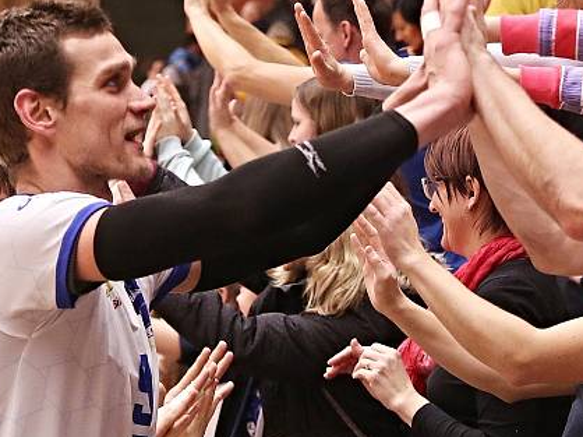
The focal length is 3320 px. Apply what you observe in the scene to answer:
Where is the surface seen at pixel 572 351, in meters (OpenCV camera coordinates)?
(0.47, 0.22, 5.49)

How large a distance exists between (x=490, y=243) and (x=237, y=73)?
1900 millimetres

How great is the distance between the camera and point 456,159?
6.94m

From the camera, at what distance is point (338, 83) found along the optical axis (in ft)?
21.7

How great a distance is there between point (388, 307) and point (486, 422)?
1.10ft

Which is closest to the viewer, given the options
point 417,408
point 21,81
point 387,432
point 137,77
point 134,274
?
point 134,274

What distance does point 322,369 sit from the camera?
798 cm

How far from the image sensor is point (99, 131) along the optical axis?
554cm

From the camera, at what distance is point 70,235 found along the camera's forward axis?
15.5 feet

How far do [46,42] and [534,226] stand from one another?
0.88 metres

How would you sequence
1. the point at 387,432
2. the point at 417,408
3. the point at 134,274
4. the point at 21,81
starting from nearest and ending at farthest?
the point at 134,274 < the point at 21,81 < the point at 417,408 < the point at 387,432

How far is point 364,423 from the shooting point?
800 cm

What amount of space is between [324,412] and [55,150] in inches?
103

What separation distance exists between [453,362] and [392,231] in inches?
14.6

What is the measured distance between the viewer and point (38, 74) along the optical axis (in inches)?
218

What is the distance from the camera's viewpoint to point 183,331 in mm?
8300

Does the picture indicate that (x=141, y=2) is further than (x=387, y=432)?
Yes

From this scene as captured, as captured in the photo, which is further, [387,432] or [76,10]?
[387,432]

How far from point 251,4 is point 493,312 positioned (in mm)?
14658

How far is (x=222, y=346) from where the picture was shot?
6.25 meters

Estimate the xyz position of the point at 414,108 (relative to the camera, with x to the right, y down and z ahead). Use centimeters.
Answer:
(17, -16, 471)

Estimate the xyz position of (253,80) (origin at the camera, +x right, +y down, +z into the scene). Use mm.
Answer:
(-100, -360, 8692)

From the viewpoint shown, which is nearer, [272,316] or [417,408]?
[417,408]
